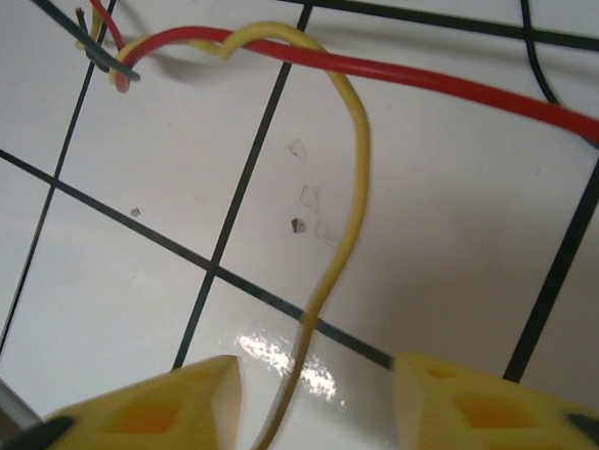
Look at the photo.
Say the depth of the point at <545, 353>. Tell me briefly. Somewhere near 4.0in.
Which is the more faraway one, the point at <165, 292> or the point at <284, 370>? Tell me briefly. The point at <165, 292>, I'd say.
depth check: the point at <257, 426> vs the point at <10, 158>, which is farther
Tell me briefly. the point at <10, 158>
